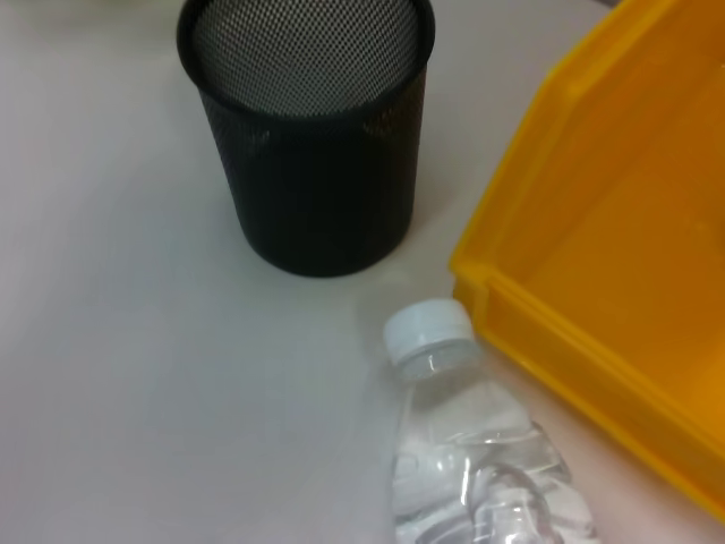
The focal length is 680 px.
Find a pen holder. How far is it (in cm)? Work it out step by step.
Pixel: (310, 170)
Opposite edges: (214, 138), (419, 138)
Size in pixels = 419 - 214 = 205 px
Real size ~ 7.3 cm
Depth = focal length * real size / size in pixels = 680 * 7.3 / 205 = 24.2 cm
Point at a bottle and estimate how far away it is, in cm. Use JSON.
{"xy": [486, 469], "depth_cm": 23.5}
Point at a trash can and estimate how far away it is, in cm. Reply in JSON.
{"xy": [612, 251], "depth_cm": 29.6}
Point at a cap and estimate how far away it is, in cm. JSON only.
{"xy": [429, 334], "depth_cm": 23.4}
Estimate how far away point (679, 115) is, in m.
0.32
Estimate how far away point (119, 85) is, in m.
0.35
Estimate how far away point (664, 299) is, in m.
0.28
